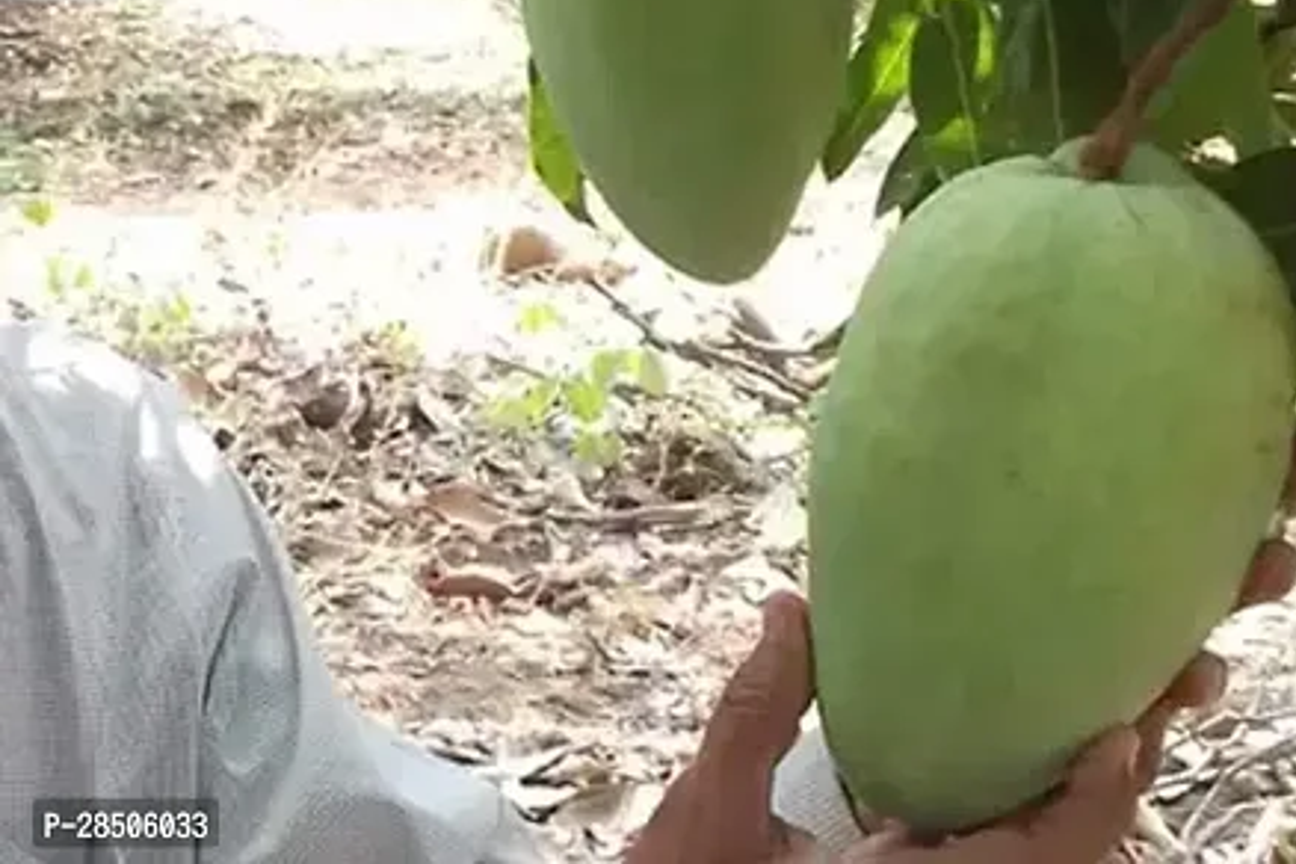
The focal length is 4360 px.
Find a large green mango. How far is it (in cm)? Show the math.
Location: (1040, 474)
Edge pixels: (903, 818), (1164, 155)
Apparent size = sqrt((1164 - 903)**2 + (818 - 155)**2) = 713 px
True size ~ 23.6 cm
Depth = focal length * true size / apparent size = 4360 * 23.6 / 713 = 144.3 cm
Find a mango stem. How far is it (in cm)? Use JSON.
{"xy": [1173, 51], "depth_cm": 147.9}
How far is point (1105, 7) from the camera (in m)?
1.584
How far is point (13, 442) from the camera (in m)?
2.204
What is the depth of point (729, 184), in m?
1.717
